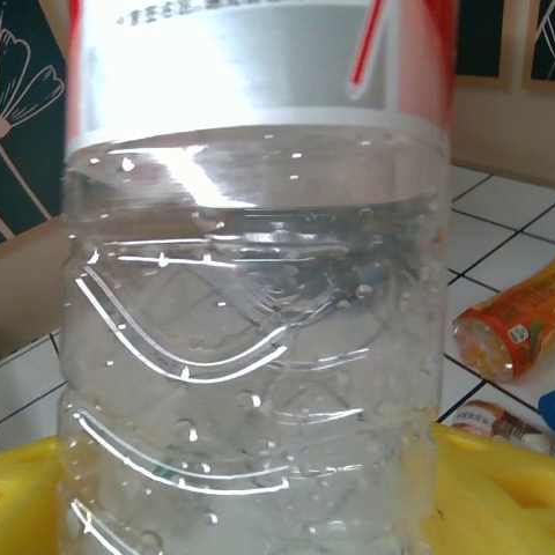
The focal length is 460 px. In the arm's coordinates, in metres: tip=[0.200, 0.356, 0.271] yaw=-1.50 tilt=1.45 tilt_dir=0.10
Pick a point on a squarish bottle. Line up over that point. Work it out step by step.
Squarish bottle: pixel (256, 205)
Where the gripper would land: (244, 450)
Error right in the image ≈ 0.015 m
Error up in the image ≈ 0.008 m
Image right, in the arm's axes = (cos(yaw), sin(yaw)) = (cos(-1.50), sin(-1.50)) = (0.071, -0.997)
Image up, in the arm's axes = (-sin(yaw), cos(yaw)) = (0.997, 0.071)
Move = error right × image right + error up × image up = 0.015 × (0.071, -0.997) + 0.008 × (0.997, 0.071) = (0.009, -0.014) m
Goal = tip + move = (0.200, 0.356) + (0.009, -0.014) = (0.209, 0.342) m
Length of the move = √(0.009² + (-0.014)²) = 0.017 m
Lined up already (within 0.02 m)? 0.017 < 0.02, so yes
